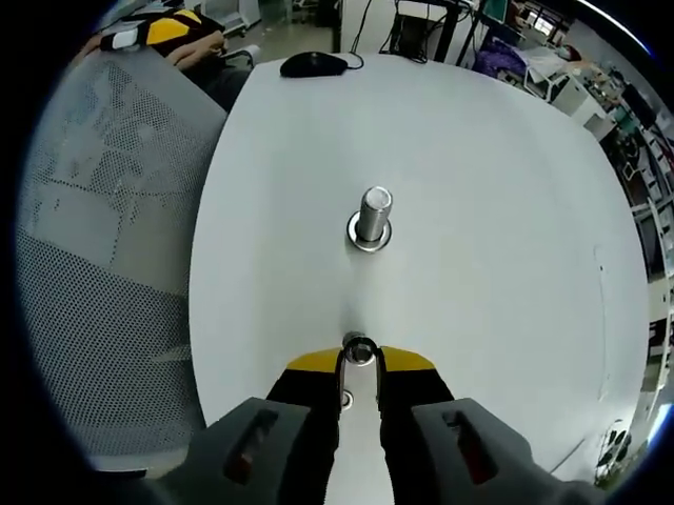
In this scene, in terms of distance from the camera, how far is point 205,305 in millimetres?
171

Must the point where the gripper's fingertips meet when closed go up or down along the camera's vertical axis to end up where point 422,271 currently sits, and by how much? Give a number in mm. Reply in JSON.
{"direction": "up", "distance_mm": 37}

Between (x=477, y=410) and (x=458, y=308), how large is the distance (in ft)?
0.474

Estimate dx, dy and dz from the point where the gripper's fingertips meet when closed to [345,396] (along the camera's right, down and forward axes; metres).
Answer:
(-0.016, 0.064, 0.026)

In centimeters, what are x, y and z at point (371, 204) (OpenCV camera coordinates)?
(1.2, -2.8, 13.1)

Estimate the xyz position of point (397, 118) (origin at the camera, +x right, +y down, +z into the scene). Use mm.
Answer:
(60, -173, 249)

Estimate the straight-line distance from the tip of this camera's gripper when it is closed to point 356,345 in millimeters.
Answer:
9

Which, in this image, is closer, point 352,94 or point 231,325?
point 231,325

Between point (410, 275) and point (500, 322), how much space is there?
109 millimetres

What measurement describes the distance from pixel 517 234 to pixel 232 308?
30.9 centimetres

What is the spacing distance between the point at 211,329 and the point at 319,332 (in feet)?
0.338

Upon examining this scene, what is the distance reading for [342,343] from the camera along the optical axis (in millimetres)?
168

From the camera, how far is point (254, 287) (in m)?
0.179

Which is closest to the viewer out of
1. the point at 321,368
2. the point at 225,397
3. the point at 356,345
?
the point at 321,368

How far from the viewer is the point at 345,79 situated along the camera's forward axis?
0.915 feet

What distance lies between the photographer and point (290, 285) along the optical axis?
18.1 cm

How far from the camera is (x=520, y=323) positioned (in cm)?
17.5

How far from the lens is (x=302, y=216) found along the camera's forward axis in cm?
20.0

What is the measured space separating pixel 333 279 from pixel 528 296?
0.691 ft

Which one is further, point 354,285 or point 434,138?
point 434,138

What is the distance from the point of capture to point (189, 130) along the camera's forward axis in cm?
20.0

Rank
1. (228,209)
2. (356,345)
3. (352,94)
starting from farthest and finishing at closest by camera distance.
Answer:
(352,94) > (228,209) > (356,345)

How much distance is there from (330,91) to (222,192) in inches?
8.35

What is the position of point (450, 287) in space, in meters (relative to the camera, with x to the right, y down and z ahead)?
(0.089, 0.033, 0.185)

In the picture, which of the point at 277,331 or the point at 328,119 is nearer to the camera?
the point at 277,331

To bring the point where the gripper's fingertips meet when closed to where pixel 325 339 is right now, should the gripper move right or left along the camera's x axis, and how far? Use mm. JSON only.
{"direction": "left", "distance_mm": 32}

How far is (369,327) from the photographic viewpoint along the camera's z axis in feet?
0.567
